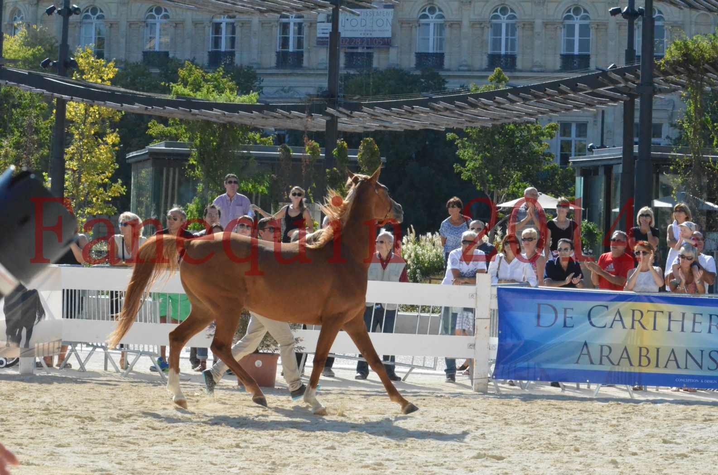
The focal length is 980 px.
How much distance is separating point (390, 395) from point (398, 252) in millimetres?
4712

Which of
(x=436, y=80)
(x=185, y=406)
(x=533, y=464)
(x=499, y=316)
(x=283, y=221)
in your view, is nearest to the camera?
(x=533, y=464)

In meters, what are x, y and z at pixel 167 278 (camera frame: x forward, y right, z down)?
(8.64, -1.68, 0.37)

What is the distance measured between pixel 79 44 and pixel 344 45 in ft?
54.4

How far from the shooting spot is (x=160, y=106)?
17125 mm

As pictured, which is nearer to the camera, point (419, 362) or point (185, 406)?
point (185, 406)

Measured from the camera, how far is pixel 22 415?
7.32 meters

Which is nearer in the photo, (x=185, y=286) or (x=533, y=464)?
(x=533, y=464)

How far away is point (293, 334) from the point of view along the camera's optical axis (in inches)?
399

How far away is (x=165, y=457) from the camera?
5.96 metres

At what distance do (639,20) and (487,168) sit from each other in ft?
59.1

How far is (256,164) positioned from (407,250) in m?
12.3

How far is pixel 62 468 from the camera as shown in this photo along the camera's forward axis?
5.55 m

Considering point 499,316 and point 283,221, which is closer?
point 499,316

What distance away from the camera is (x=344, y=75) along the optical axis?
57688mm

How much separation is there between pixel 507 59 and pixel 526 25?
2.28m

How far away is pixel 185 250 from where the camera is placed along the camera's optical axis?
323 inches

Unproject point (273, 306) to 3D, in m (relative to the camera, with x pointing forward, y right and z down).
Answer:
(8.23, -0.72, 0.58)

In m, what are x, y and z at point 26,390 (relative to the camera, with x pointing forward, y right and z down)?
(8.76, -2.97, 1.37)

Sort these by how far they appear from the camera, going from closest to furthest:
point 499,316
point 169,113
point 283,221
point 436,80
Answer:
point 499,316 < point 283,221 < point 169,113 < point 436,80

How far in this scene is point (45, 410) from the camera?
7.60 m

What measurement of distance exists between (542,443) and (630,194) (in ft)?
29.9

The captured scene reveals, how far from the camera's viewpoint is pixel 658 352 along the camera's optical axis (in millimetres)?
9812
